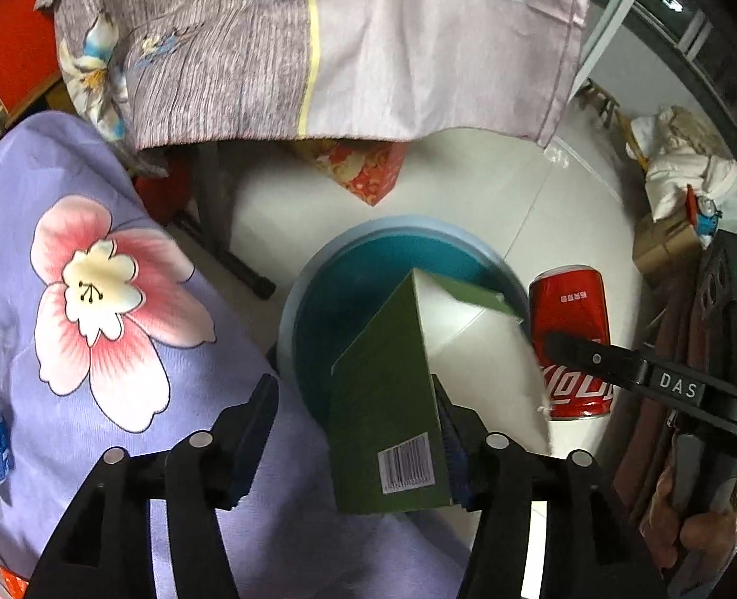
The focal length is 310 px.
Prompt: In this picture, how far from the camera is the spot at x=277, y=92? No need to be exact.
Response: 294 millimeters from the camera.

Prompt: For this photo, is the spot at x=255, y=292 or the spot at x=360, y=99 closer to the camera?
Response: The nearer one is the spot at x=360, y=99.

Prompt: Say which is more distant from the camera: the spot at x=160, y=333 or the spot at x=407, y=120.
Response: The farther one is the spot at x=407, y=120.

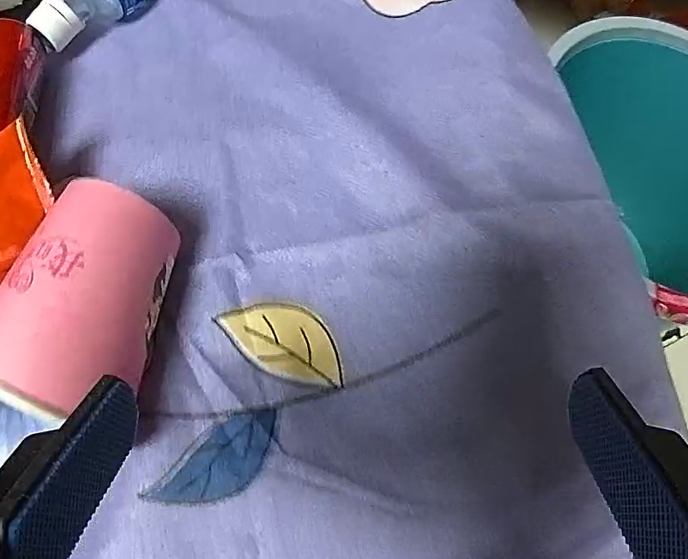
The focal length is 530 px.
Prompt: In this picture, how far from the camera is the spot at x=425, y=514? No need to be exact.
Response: 176 millimeters from the camera.

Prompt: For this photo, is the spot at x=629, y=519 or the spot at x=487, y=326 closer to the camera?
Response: The nearer one is the spot at x=629, y=519.

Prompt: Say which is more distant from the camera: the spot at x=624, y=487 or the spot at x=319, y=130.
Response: The farther one is the spot at x=319, y=130.

